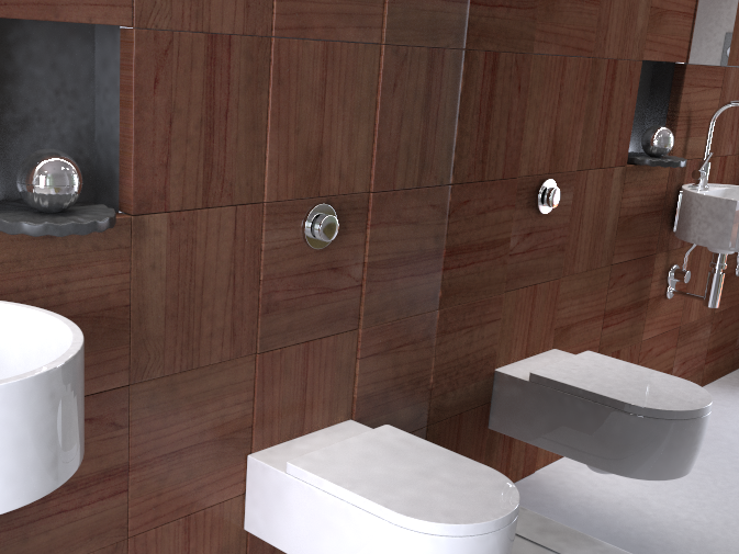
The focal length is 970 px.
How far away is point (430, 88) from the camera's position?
7.37 feet

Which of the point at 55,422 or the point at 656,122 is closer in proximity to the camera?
the point at 55,422

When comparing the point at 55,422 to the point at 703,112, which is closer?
the point at 55,422

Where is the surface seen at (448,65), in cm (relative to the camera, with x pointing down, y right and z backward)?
(-49, 18, -228)

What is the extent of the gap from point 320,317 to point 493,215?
1.64 ft

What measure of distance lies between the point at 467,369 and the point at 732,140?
2.75ft

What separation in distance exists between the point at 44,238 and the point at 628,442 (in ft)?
4.33

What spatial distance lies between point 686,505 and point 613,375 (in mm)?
313

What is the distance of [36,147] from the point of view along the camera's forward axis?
1.67 meters

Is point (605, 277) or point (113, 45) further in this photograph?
point (605, 277)

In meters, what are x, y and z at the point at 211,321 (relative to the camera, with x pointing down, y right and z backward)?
(0.09, -0.31, -1.90)

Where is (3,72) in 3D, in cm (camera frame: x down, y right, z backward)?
(-34, -60, -159)

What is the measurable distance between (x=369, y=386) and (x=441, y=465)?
35 centimetres

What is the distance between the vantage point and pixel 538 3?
2.17 meters

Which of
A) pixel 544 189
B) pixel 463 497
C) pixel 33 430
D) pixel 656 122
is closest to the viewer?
pixel 33 430

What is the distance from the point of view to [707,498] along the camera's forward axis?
2056mm

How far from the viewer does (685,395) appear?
6.76 feet

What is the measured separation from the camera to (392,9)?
2090 mm

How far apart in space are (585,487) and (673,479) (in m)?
0.22

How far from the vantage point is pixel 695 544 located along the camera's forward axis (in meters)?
2.08

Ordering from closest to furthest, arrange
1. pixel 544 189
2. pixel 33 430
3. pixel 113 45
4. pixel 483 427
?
pixel 33 430 → pixel 113 45 → pixel 544 189 → pixel 483 427

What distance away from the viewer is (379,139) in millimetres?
2147

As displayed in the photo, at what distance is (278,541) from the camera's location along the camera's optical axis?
2.02 m
